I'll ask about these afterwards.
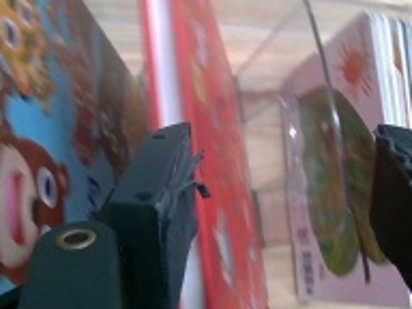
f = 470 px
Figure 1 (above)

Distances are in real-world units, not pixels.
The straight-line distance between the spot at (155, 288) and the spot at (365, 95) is 24 centimetres.
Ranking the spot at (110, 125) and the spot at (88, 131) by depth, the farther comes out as the spot at (110, 125).
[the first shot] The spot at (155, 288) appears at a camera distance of 8 centimetres.
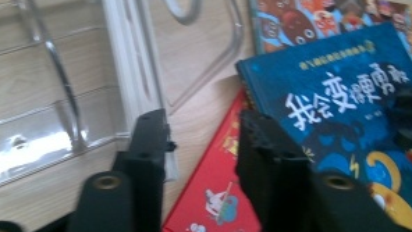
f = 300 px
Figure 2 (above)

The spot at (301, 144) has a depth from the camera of 27 centimetres.
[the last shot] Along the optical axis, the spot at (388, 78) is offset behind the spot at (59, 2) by 8 centimetres.
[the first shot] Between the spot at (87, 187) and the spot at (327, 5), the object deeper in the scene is the spot at (327, 5).
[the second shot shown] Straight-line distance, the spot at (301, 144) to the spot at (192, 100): 10 centimetres.
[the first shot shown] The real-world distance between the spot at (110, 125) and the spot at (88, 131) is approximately 4 centimetres.
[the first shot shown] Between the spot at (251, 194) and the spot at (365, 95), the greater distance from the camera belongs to the spot at (251, 194).
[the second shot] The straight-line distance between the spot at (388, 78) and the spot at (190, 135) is 23 centimetres.
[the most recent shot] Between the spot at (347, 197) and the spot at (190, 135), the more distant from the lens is the spot at (190, 135).
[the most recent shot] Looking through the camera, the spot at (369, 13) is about 38 centimetres away.
